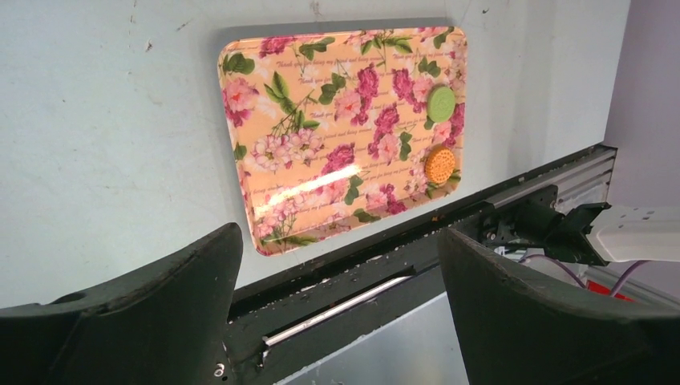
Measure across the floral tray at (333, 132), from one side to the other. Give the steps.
Physical size ~ 21.4 cm
Opposite edges: (338, 33), (371, 221)
Size in pixels = sqrt((371 - 338)**2 + (221 - 33)**2) = 191 px
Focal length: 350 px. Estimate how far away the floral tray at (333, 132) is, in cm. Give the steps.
Depth = focal length * physical size / size in pixels = 350 * 21.4 / 191 = 39.2 cm
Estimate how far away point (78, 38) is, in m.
0.250
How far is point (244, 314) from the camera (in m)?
0.386
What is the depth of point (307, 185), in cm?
37.4
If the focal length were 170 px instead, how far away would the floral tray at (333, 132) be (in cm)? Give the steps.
Depth = focal length * physical size / size in pixels = 170 * 21.4 / 191 = 19.0 cm
